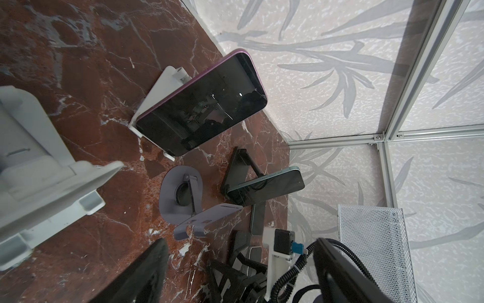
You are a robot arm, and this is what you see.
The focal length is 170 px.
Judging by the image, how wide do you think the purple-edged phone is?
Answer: 6.9 centimetres
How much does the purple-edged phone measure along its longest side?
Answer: 14.4 centimetres
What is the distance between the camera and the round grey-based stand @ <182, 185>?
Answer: 26.2 centimetres
